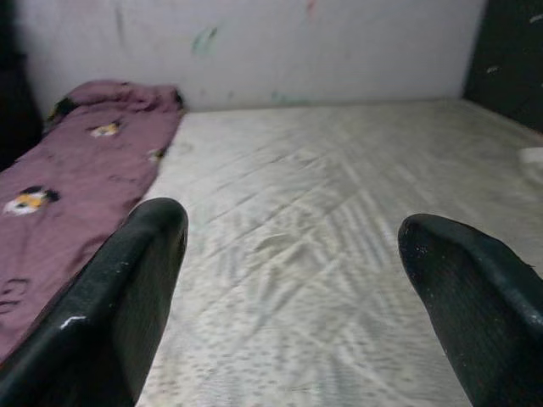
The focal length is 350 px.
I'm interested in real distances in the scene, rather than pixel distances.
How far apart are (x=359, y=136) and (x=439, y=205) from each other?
1.451 ft

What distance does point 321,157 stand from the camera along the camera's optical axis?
40.03 inches

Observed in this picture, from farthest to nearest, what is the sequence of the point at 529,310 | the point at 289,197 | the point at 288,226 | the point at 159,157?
the point at 159,157
the point at 289,197
the point at 288,226
the point at 529,310

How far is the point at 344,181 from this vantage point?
887 millimetres

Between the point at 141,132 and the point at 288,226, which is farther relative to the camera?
the point at 141,132

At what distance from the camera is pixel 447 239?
8.1 centimetres

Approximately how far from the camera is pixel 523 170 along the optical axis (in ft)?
2.930

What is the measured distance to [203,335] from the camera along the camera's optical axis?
507 millimetres

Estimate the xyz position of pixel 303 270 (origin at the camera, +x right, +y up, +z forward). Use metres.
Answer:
(0.052, -0.120, 0.614)

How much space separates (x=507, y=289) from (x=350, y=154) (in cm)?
99.1

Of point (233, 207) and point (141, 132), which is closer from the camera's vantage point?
point (233, 207)

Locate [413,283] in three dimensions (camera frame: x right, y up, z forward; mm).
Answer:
(40, -23, 99)

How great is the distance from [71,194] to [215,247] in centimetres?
41.6

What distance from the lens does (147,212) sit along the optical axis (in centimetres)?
8.7

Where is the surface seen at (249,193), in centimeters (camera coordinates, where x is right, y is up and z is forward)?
(-6.1, 2.4, 84.8)

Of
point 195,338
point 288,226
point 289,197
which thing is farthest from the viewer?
point 289,197

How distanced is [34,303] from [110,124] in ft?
2.720

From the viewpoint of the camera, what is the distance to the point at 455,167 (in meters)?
0.946

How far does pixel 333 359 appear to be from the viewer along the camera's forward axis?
467 millimetres

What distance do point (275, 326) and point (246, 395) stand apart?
0.361ft

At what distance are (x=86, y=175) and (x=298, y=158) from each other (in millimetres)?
577

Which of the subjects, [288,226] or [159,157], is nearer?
[288,226]

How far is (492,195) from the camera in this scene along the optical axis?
81.8 cm
